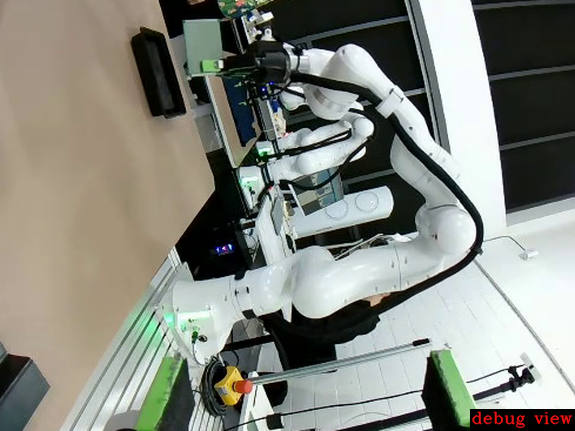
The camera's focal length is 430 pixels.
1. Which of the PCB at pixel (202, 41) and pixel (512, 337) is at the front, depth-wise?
The PCB at pixel (202, 41).
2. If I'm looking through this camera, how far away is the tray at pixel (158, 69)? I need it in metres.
0.82 metres.
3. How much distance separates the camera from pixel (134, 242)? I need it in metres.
0.59 metres.
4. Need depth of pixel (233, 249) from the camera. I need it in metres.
2.55 metres.
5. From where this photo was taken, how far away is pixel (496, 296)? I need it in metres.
3.68 metres.
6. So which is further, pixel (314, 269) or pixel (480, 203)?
Pixel (480, 203).
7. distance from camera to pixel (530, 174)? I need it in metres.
4.78 metres.
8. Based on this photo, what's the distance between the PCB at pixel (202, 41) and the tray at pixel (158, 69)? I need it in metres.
0.11 metres.
